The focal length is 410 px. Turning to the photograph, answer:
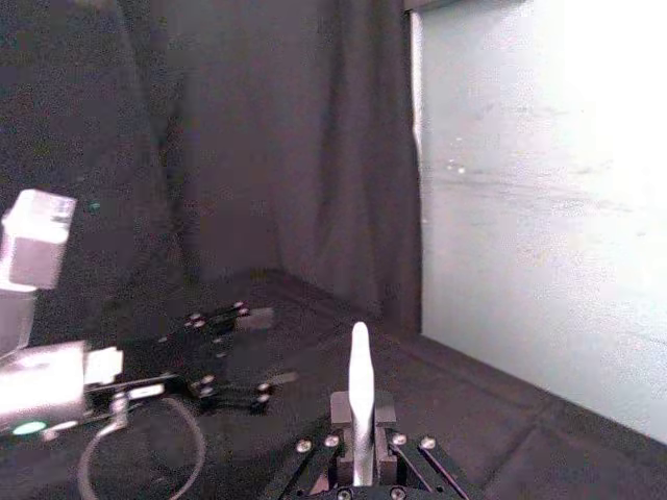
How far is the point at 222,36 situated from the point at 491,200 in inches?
22.09

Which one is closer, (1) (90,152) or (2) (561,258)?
(1) (90,152)

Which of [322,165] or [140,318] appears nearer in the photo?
[140,318]

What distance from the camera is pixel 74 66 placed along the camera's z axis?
1.980 feet

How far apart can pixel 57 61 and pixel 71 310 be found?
1.291 ft

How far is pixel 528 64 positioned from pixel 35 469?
82.8 centimetres

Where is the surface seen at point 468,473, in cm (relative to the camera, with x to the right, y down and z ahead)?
(11.6, 19.1, 34.9)

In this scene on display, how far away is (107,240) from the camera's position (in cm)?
69.6

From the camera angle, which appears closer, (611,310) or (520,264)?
(611,310)

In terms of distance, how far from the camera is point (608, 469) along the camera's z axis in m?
0.341

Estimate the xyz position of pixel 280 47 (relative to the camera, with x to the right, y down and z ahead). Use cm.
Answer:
(-9.4, -37.0, 74.2)

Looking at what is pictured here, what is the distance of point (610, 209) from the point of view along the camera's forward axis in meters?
0.619

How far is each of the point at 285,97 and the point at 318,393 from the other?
552 mm

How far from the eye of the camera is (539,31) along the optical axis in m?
0.633

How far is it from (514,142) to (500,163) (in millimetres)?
43

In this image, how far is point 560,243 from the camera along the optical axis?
68.8cm

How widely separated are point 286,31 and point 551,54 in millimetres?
447

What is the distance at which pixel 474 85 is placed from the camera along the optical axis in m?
0.735

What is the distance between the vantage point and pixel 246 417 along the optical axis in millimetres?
433

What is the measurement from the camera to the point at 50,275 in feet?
0.742

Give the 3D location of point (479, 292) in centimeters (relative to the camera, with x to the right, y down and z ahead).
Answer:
(30.0, 8.5, 83.6)

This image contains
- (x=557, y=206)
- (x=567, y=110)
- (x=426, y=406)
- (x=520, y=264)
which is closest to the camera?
(x=426, y=406)

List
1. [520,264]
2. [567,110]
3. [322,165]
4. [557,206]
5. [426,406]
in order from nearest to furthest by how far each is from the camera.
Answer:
[426,406] < [567,110] < [557,206] < [520,264] < [322,165]
